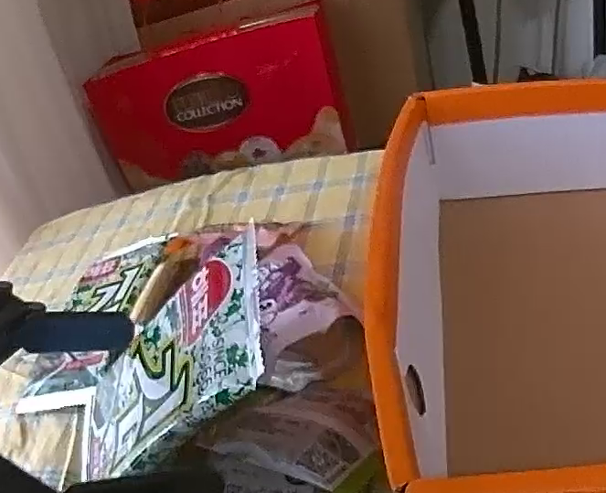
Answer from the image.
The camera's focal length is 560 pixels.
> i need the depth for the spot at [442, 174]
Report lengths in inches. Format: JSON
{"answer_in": 14.0}
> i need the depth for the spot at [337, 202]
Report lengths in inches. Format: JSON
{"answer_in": 15.0}
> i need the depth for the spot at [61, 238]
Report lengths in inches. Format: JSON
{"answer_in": 18.0}
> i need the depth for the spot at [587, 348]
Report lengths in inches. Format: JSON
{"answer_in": 9.2}
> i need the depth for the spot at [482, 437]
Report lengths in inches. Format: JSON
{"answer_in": 8.3}
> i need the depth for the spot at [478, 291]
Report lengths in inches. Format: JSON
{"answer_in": 11.0}
